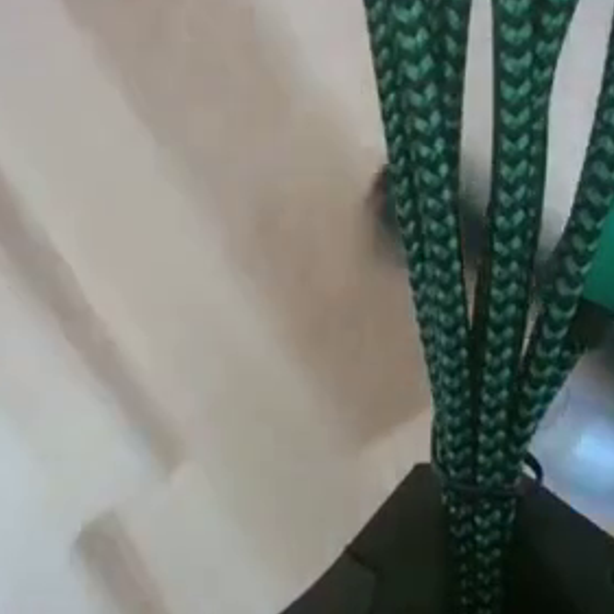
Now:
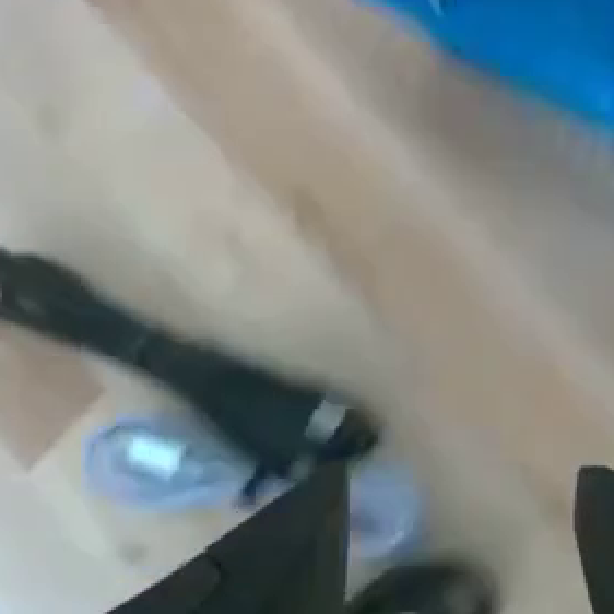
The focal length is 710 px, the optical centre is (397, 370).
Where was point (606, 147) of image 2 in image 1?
out of view
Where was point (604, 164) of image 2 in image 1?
out of view
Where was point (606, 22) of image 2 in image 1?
out of view
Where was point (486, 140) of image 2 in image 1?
out of view
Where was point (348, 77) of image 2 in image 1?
out of view
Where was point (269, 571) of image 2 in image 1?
on the gripper
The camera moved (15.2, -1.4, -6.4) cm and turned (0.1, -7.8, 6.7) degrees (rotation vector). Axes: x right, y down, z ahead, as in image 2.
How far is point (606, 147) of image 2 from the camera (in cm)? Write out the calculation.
In image 1: out of view, so can't triangulate
Estimated depth ≈ 21.7 cm
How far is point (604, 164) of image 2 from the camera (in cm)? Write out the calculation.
In image 1: out of view, so can't triangulate
Estimated depth ≈ 21.8 cm
